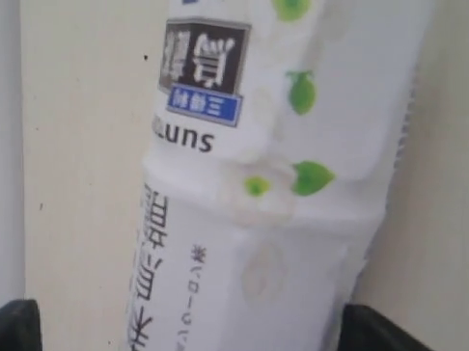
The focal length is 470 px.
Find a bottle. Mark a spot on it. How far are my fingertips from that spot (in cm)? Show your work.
Where the fingertips would meet: at (196, 336), depth ≈ 12.0 cm
Bottle: at (260, 251), depth ≈ 10.0 cm
Ahead = object depth - fingertip depth = 10.0 - 12.0 = -2.0 cm
Right of the fingertips ≈ 1.3 cm
Down from the fingertips ≈ -2.3 cm
Total distance = √(ahead² + right² + down²) = √((-2.0)² + 1.3² + (-2.3)²) = 3.3 cm
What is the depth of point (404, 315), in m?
0.144
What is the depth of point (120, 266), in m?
0.211
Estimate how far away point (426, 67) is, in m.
0.134
